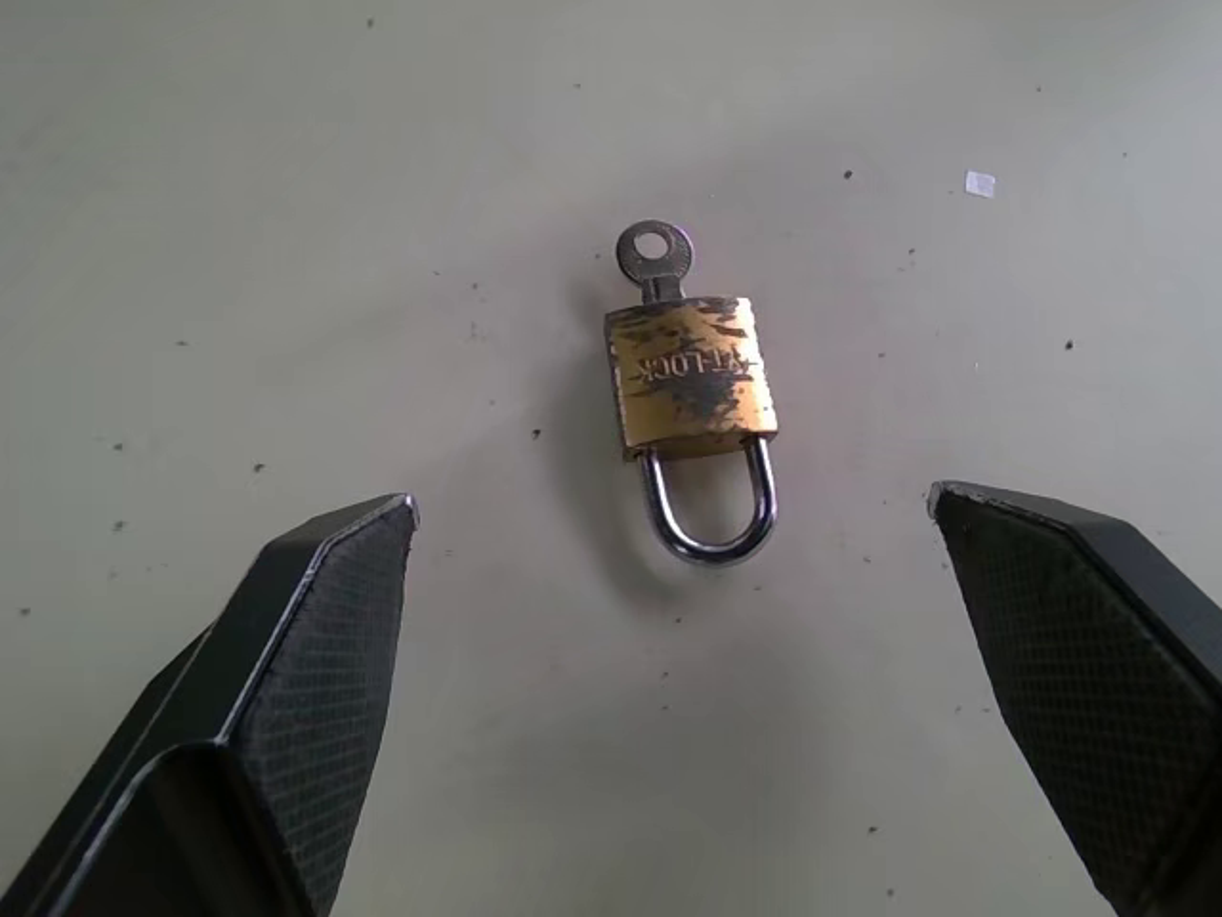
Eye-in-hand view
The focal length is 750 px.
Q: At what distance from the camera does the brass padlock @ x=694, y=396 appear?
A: 11.4 cm
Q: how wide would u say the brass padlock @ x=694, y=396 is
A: 2.3 cm
